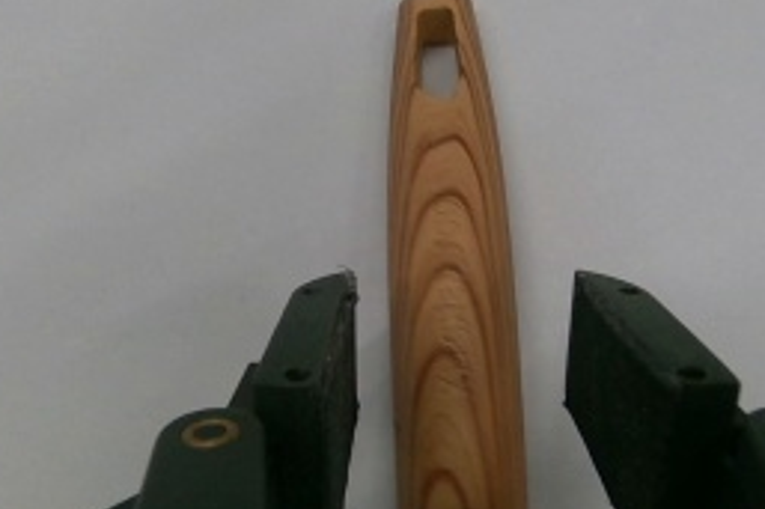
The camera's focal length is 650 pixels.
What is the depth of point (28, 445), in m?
0.12
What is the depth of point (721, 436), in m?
0.07
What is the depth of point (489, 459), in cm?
10.1
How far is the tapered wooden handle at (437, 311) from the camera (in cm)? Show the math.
Physical size ≈ 2.2 cm
Opposite edges: (392, 313), (517, 308)
Apparent size = √((517 - 392)² + (313 - 308)²) = 125 px
Distance = focal length × physical size / apparent size = 650 × 2.2 / 125 = 11.4 cm
